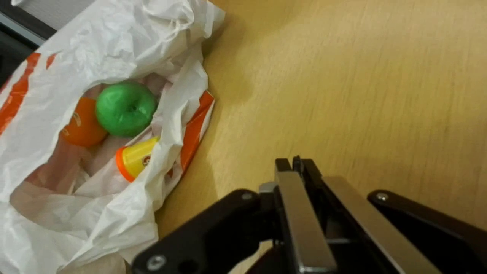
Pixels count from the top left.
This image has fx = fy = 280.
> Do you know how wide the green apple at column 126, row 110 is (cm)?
8
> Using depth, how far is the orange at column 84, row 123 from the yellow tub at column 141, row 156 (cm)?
14
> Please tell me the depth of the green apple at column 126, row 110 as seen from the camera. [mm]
371
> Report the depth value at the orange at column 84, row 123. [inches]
16
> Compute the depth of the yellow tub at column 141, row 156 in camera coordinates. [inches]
14
